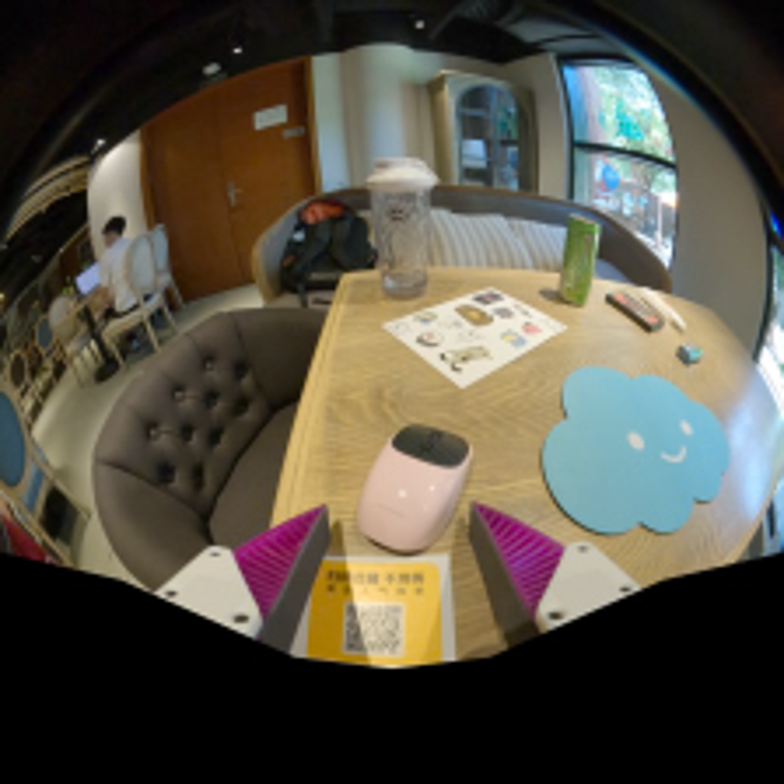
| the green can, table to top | 14.4 cm |
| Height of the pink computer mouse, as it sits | 3.1 cm |
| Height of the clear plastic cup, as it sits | 21.0 cm |
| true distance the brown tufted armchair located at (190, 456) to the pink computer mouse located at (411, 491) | 48.4 cm |
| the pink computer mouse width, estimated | 5.8 cm |
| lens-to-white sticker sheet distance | 36.4 cm |
